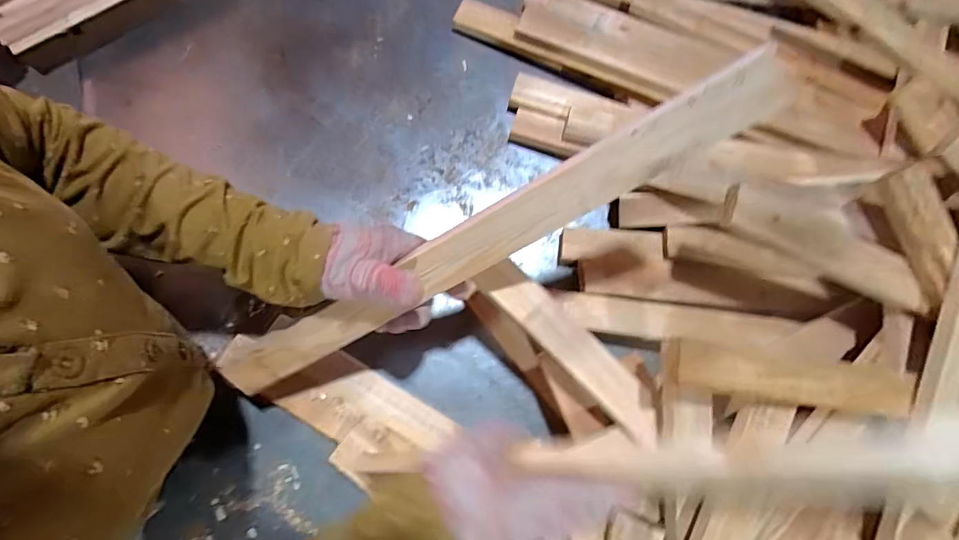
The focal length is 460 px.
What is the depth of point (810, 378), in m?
0.377
